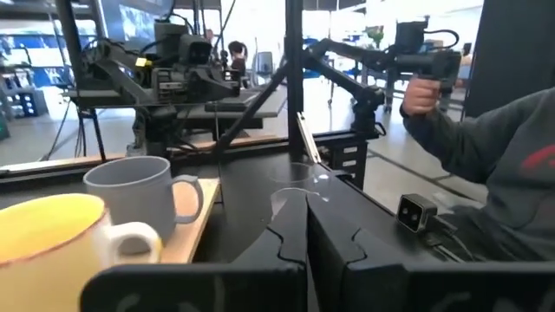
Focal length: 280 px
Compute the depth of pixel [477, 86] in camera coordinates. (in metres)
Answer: Around 2.060 metres.
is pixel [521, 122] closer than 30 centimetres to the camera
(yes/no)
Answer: No
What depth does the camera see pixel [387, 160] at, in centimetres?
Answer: 306.9 centimetres.
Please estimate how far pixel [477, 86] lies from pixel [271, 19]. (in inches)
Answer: Estimated: 115.5 inches.
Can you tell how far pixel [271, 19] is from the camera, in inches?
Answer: The depth is 159.1 inches.
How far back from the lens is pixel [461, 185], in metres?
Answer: 2.460 metres.
